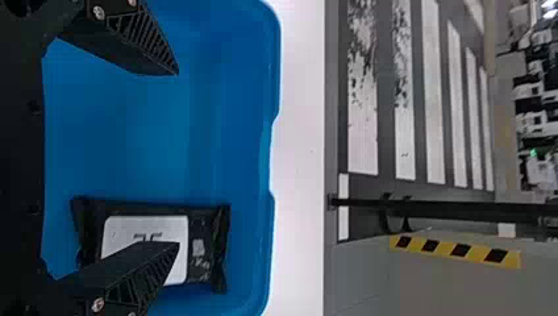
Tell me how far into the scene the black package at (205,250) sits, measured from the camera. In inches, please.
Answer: 11.1 in
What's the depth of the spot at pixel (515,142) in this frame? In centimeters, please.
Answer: 593.7 cm
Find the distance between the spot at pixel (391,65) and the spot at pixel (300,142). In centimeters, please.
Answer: 233.2 cm
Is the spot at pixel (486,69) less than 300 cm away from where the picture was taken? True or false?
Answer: false
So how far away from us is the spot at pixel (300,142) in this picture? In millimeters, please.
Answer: 436 mm
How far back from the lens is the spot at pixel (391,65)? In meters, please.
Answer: 2.446 m
